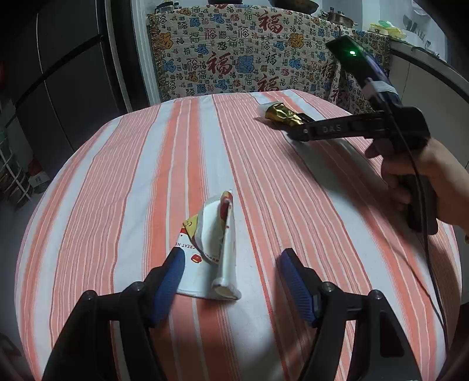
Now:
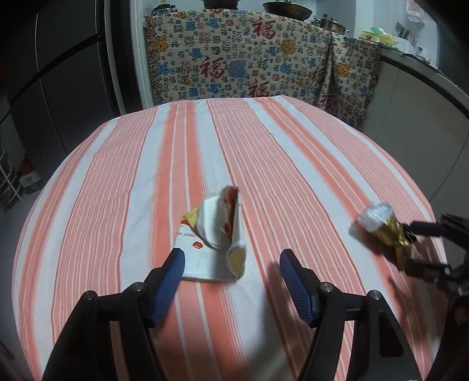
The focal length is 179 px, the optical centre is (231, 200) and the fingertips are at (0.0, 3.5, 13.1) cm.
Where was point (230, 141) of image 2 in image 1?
[235, 139]
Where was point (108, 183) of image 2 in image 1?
[106, 187]
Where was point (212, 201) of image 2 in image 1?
[212, 206]
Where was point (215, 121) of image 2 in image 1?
[220, 117]
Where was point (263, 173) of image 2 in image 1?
[270, 172]
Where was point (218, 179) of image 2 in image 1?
[220, 181]
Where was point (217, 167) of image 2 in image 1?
[219, 167]
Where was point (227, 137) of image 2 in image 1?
[233, 134]
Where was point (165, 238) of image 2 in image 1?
[161, 247]
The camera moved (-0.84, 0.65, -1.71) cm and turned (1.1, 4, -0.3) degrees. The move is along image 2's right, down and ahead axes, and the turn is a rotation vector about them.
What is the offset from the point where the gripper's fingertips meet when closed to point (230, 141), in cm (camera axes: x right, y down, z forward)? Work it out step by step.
Match in image 1: (235, 139)
Lens distortion: small
Without the rotation = (235, 139) rotated by (-1.1, -4, 0.3) degrees = (223, 143)
Shift in x = 223 − 230 = -7 px, too small to triangulate
Estimated depth ≈ 23.3 cm
Right of the camera ≈ -0.2 cm
Down from the camera ≈ -8.0 cm
From the fingertips = (right, down, depth) − fingertips = (-0.2, -8.0, 23.3) − (0.0, 3.5, 13.1) = (-0.2, -11.5, 10.2) cm
Would the fingertips close on that exact spot? no
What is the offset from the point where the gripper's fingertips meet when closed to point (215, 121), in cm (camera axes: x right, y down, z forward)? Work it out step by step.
Match in image 1: (220, 117)
Lens distortion: small
Without the rotation = (220, 117) rotated by (-1.1, -4, 0.3) degrees = (208, 121)
Shift in x = 208 − 215 = -7 px, too small to triangulate
Estimated depth ≈ 27.4 cm
Right of the camera ≈ -2.7 cm
Down from the camera ≈ -13.2 cm
From the fingertips = (right, down, depth) − fingertips = (-2.7, -13.2, 27.4) − (0.0, 3.5, 13.1) = (-2.7, -16.7, 14.3) cm
Would the fingertips close on that exact spot? no
